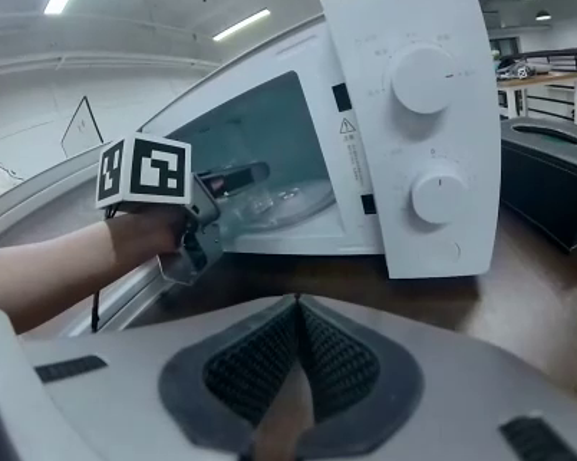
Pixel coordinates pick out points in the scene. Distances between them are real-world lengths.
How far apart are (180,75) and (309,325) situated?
531.9cm

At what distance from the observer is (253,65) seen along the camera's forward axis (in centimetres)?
16.2

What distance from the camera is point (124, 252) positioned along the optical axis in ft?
0.637

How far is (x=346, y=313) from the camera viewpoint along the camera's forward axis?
91 millimetres

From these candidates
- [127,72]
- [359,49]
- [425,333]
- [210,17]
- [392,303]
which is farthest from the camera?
[210,17]

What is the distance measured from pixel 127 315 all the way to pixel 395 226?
38.5 cm

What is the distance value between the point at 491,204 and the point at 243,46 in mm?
5728

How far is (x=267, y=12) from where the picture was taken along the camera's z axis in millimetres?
2817

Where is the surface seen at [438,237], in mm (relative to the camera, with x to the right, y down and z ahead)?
(122, 10, 157)

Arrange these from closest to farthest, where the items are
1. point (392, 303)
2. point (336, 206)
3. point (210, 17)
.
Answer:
point (392, 303)
point (336, 206)
point (210, 17)

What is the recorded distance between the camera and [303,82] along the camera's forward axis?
0.157m

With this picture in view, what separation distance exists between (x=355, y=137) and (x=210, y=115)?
17.7cm

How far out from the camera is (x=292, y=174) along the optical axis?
20.34 inches

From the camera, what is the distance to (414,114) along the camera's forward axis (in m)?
0.112

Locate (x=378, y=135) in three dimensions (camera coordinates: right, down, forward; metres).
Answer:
(0.062, -0.064, 0.132)

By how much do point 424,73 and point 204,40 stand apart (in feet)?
18.899

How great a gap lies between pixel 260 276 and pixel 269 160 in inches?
12.83

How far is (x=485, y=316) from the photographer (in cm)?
14.3

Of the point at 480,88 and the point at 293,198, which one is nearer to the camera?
the point at 480,88

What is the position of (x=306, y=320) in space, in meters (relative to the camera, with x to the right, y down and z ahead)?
(0.008, 0.044, 0.104)

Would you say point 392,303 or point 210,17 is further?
point 210,17

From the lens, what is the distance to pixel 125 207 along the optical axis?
183 millimetres

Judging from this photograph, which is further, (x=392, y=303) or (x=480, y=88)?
(x=392, y=303)
